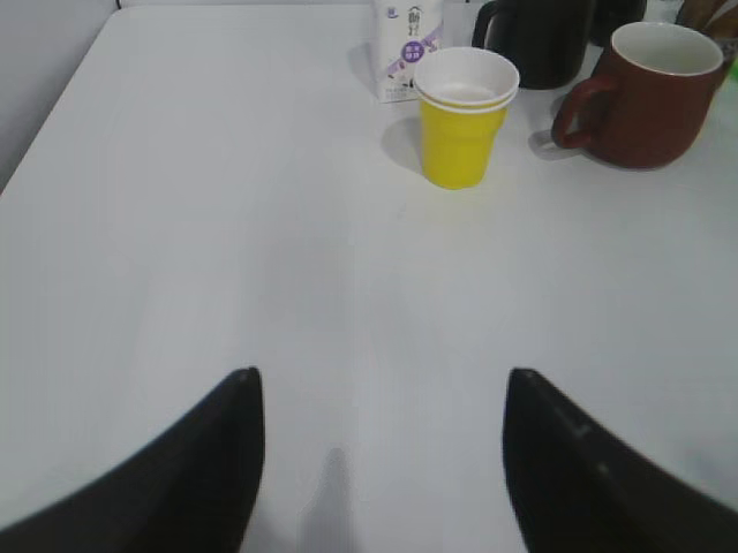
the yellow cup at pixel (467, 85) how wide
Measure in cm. The yellow cup at pixel (467, 85): about 5.8 cm.
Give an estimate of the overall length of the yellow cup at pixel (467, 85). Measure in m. 0.099 m or so.
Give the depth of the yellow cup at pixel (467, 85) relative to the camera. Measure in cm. I'd say 42.3 cm.
